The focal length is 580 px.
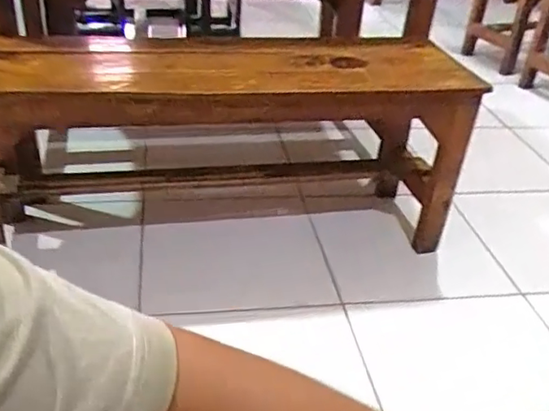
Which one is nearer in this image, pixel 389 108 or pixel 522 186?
pixel 389 108

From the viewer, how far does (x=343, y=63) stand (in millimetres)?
1220

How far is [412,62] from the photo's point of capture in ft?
3.827

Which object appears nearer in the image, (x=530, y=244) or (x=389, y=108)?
(x=389, y=108)

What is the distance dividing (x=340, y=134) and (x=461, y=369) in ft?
2.615

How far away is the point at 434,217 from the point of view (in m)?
1.363

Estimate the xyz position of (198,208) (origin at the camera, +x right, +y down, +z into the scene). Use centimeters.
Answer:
(-19.6, 0.7, 148.2)

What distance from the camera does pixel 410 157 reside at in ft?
4.510

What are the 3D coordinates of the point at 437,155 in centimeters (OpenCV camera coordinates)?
(35.8, -11.0, 127.6)

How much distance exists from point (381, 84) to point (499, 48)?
1652mm

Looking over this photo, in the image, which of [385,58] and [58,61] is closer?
[58,61]

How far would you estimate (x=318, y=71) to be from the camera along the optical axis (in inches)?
44.68

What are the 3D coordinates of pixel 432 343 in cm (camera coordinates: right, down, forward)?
(34.7, 30.3, 127.3)

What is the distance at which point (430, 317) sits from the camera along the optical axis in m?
1.249

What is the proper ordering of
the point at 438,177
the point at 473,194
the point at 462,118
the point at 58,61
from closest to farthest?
the point at 58,61 → the point at 462,118 → the point at 438,177 → the point at 473,194

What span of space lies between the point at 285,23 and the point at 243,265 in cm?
133.9

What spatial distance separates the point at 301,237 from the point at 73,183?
58.7 centimetres

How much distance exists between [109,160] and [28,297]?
1444mm

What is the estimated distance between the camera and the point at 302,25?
8.577 feet

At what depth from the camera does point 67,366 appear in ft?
0.746

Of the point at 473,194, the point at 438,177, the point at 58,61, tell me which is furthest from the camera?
the point at 473,194

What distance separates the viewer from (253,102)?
3.449ft

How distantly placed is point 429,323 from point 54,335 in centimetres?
112.3
